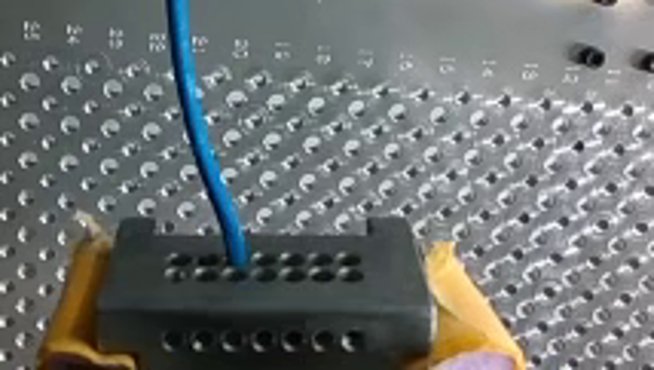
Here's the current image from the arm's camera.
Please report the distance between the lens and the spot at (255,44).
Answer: 43.6 centimeters
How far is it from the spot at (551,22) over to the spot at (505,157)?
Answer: 6.9 centimeters
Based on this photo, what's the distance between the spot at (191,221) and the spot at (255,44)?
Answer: 9.7 centimeters
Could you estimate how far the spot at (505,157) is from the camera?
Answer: 46.8 centimeters
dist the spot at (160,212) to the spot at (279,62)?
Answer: 9.8 centimeters
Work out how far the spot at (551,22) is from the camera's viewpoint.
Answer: 44.5 centimeters
